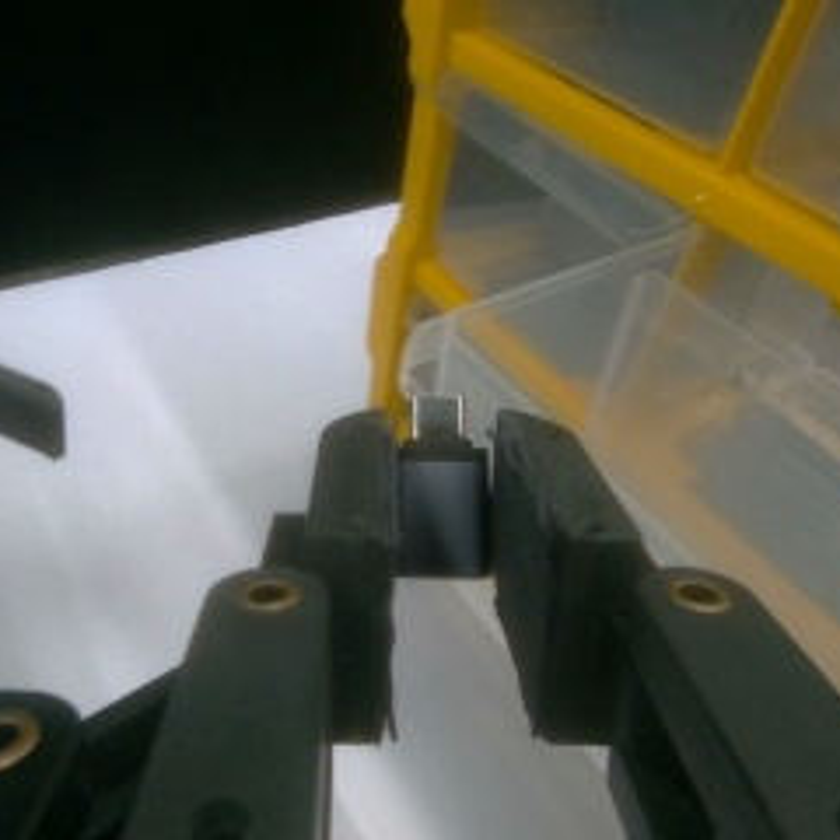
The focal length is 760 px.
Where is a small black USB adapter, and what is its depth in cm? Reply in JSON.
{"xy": [442, 502], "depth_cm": 9.1}
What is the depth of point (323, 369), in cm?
46.0
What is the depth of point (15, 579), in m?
0.338
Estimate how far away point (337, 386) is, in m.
0.450
